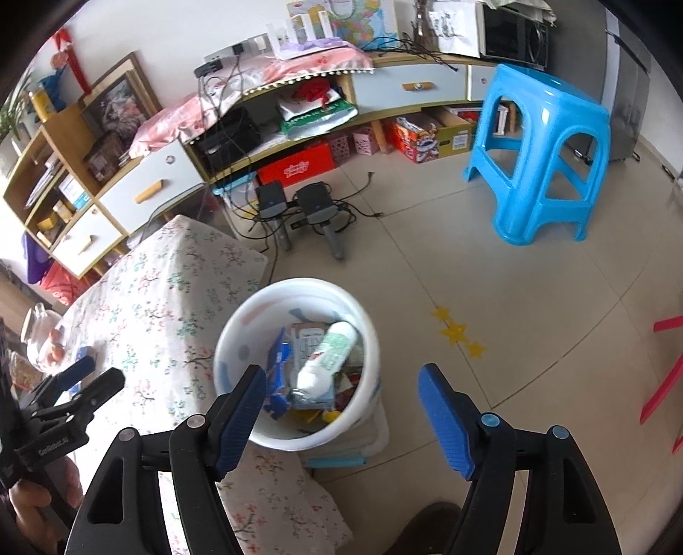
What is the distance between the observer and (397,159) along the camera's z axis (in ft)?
2.96

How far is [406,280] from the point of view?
0.64 meters

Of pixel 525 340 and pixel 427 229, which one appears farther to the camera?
pixel 427 229

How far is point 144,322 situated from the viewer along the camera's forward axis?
1.031 feet

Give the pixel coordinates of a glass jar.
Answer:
[42,337]

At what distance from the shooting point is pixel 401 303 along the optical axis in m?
0.61

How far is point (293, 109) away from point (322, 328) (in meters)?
0.76

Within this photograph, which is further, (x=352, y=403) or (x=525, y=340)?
(x=525, y=340)

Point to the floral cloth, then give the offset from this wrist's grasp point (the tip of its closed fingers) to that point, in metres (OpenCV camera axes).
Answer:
(149,299), offset (-0.308, -0.039, 0.206)

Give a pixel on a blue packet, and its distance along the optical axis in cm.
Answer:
(278,363), 29.8 cm

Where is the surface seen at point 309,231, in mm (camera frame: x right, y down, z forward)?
(-103, -211, 785)

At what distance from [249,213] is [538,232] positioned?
974 mm

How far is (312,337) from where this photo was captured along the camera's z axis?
1.163 feet

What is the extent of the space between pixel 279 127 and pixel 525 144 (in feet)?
2.55

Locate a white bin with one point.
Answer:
(239, 324)

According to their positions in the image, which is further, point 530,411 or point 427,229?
point 427,229

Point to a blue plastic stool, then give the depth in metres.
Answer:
[543,158], 0.412 metres

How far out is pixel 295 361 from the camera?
0.31m

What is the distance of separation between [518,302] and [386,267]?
0.36 metres

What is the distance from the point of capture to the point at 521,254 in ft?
2.00

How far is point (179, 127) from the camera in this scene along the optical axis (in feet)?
1.79

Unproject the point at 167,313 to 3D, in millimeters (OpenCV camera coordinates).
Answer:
(-247, 18, 311)
